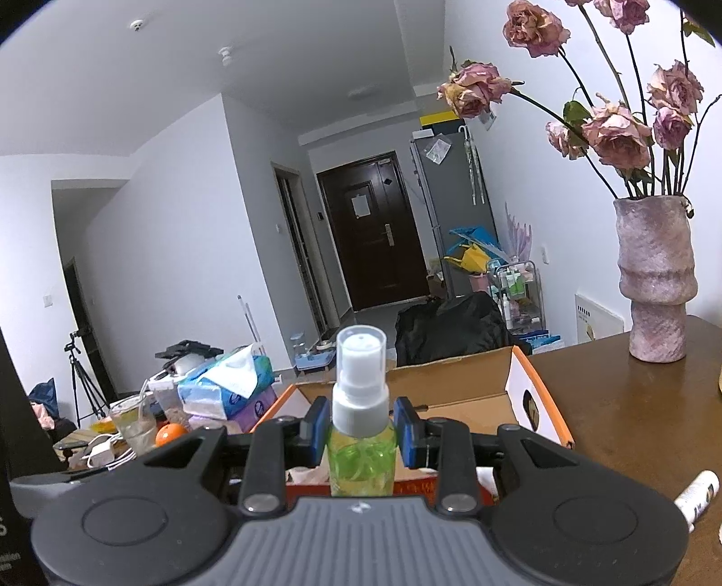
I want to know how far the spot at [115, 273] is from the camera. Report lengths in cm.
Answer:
300.9cm or so.
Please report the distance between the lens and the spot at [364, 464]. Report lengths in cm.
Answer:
Roughly 12.1cm.
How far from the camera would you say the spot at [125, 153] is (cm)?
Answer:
Roughly 258.1cm from the viewpoint.
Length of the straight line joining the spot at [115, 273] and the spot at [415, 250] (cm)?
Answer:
About 388.9cm, straight-line.
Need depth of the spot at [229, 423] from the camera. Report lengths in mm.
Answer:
The camera is 451mm from the spot at [229, 423].
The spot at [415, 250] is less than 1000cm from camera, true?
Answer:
yep
